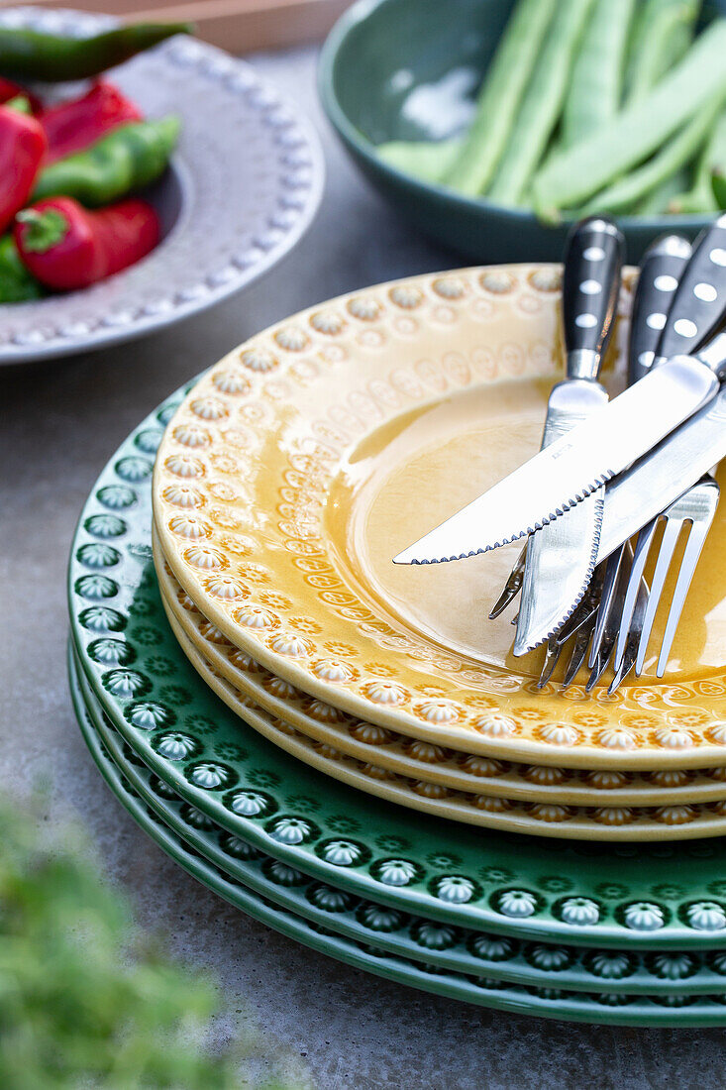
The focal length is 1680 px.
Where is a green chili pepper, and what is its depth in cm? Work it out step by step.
Pixel: (112, 163)
Edge pixels: (33, 199), (177, 134)
Size in pixels = sqrt((177 - 33)^2 + (199 - 134)^2) = 158 px
Physical size ≈ 7.4 cm
Distance = focal length * physical size / size in pixels = 1680 * 7.4 / 158 = 78.7 cm
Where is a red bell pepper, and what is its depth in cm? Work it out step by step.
Pixel: (83, 240)
Edge pixels: (18, 248), (158, 231)
Size in pixels = sqrt((158 - 18)^2 + (248 - 231)^2) = 141 px
Physical size ≈ 6.2 cm
Distance = focal length * physical size / size in pixels = 1680 * 6.2 / 141 = 73.9 cm
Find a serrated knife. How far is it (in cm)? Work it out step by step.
Pixel: (566, 410)
Edge pixels: (540, 642), (598, 217)
Size in pixels = sqrt((598 - 540)^2 + (642 - 217)^2) = 429 px
Physical size ≈ 14.9 cm
Distance = focal length * physical size / size in pixels = 1680 * 14.9 / 429 = 58.3 cm
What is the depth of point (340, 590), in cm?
54.2
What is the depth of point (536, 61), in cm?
91.1
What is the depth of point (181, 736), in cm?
50.9
